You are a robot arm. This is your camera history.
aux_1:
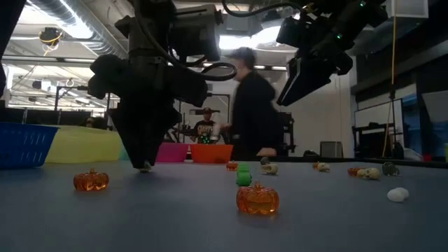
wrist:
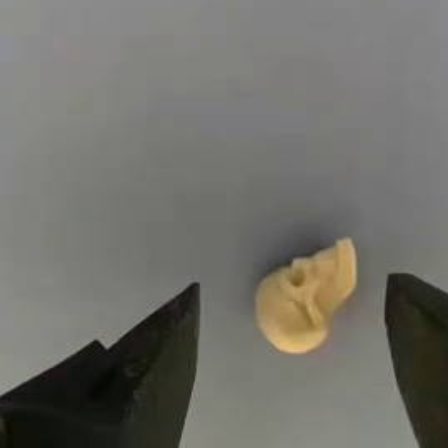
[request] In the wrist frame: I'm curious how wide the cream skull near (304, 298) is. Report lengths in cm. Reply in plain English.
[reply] The span of the cream skull near (304, 298) from edge to edge is 2.1 cm.
